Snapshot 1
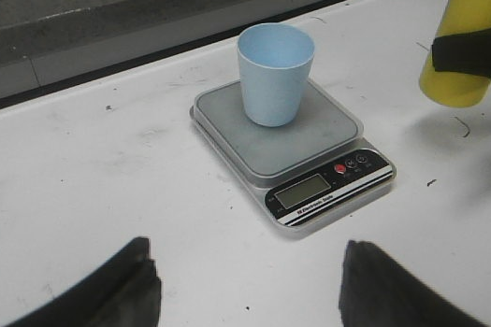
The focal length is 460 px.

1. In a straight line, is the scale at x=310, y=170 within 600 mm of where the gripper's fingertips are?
Yes
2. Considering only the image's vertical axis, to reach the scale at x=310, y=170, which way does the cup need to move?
Down
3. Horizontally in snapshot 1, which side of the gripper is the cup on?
Right
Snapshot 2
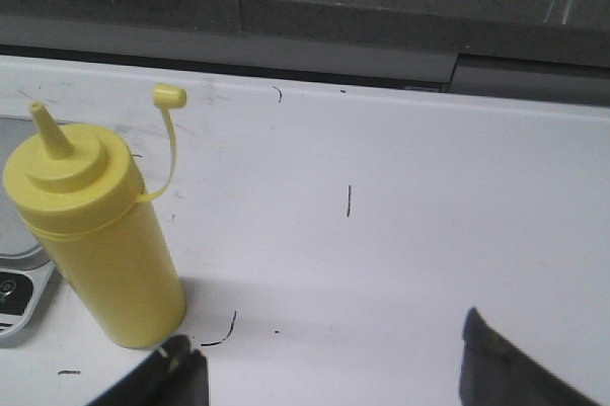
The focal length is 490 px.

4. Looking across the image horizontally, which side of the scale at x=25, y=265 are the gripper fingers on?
Right
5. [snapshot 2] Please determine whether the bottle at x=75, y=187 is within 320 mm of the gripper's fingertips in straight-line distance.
Yes
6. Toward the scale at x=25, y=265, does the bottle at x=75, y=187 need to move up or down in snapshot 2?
Down
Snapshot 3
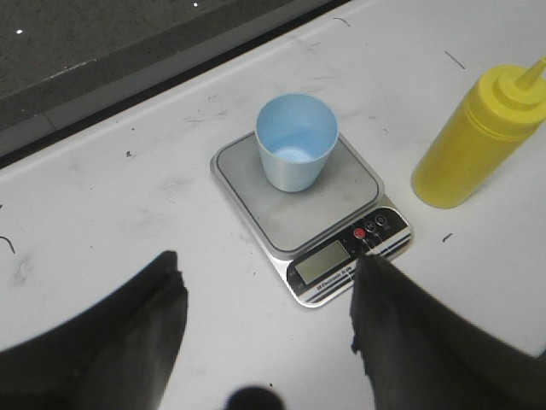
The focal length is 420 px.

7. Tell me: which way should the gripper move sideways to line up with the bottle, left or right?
Right
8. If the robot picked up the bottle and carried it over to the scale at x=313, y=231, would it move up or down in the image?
Down
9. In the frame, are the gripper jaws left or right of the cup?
Left
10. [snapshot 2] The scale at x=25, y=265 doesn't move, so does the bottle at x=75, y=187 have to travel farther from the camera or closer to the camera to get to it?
Farther
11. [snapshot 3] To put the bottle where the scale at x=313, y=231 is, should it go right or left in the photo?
Left
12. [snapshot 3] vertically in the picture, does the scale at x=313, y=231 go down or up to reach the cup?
Up
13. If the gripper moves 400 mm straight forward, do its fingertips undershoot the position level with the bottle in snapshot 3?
No
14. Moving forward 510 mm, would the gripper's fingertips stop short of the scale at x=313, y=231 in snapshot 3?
No
